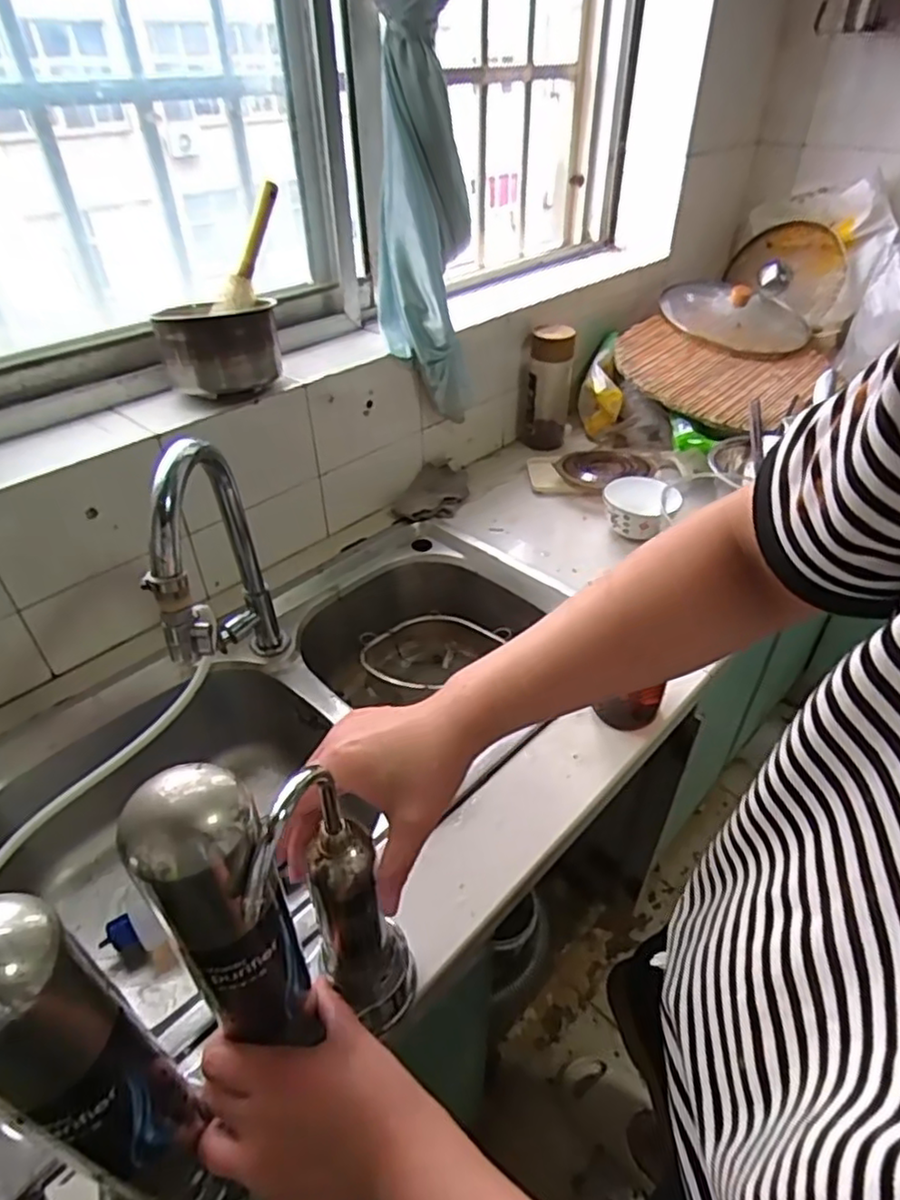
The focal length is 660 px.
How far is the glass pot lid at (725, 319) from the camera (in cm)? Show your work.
Edge pixels: (661, 296), (810, 340)
Physical size ~ 30.5 cm
Size in pixels = sqrt((810 - 661)**2 + (340 - 296)**2) = 155 px
Distance from the camera = focal length * physical size / size in pixels = 660 * 30.5 / 155 = 129.9 cm
